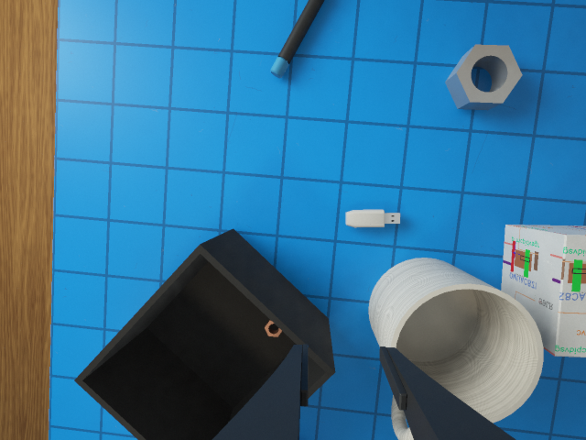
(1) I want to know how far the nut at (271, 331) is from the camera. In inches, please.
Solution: 10.7 inches
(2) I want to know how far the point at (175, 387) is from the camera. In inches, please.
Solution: 9.9 inches
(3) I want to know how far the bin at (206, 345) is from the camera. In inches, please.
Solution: 11.0 inches
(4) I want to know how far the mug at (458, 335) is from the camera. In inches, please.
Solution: 10.4 inches
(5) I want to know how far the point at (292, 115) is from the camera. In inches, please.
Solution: 10.3 inches
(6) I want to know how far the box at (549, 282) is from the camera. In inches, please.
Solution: 8.2 inches
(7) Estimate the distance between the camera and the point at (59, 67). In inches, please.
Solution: 10.6 inches
